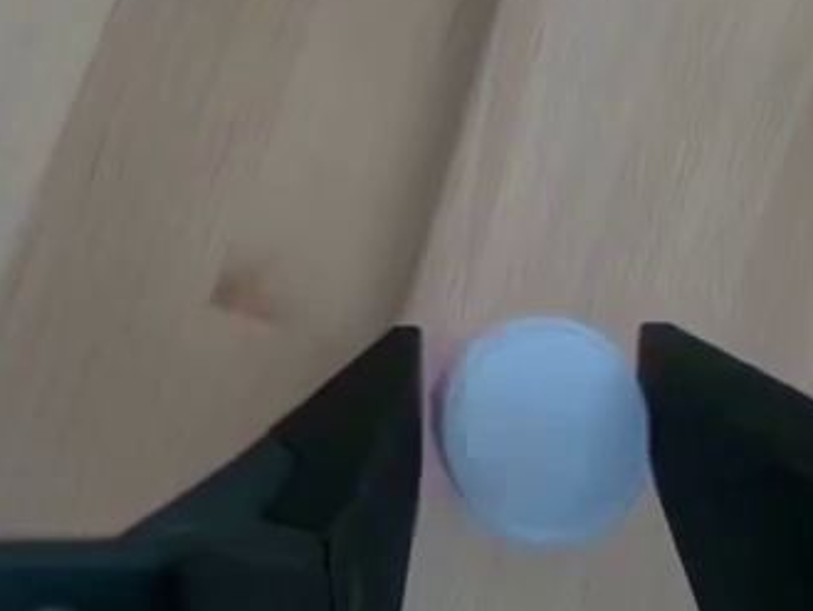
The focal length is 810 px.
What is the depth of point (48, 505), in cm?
17.9
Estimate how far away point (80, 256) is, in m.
0.189
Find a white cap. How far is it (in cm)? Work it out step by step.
Position in the image: (542, 406)
Opposite edges: (542, 317), (542, 540)
Apparent size = 540 - 317 = 223 px
Actual size ≈ 2.5 cm
Depth = focal length · actual size / apparent size = 810 · 2.5 / 223 = 9.1 cm
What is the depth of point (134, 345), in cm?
18.8
